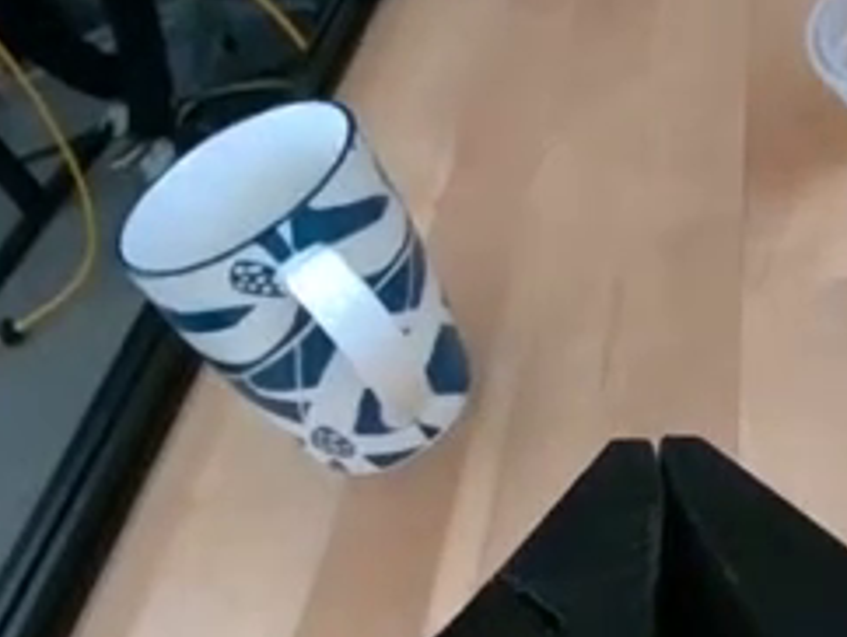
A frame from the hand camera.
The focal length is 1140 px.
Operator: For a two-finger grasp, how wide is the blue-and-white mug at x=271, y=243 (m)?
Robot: 0.076 meters
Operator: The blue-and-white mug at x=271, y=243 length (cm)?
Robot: 12.5 centimeters
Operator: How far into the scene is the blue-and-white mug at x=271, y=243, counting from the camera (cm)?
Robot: 32.2 centimeters
